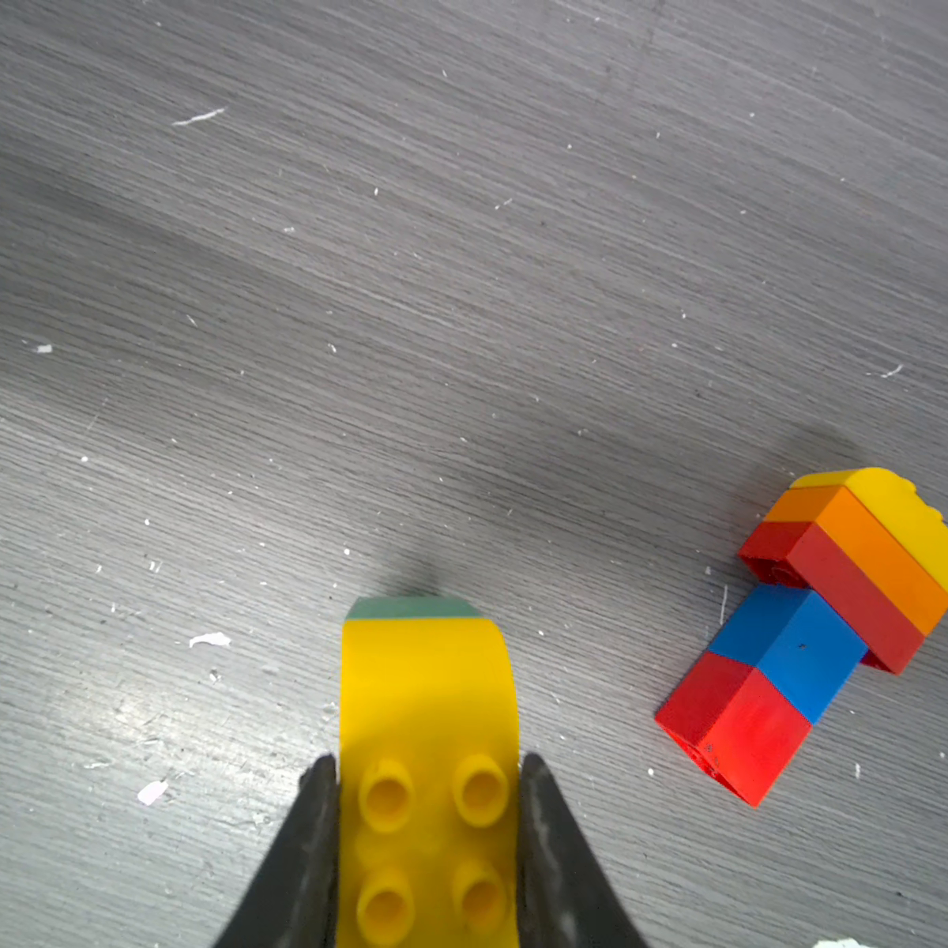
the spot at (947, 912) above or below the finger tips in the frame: Below.
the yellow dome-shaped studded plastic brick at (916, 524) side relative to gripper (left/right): Right.
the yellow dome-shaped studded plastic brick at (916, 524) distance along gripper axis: 0.118 meters.
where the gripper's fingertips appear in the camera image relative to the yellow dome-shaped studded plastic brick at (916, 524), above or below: Below.
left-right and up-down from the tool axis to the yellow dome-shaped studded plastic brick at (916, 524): Right by 0.188 meters and down by 0.021 meters.
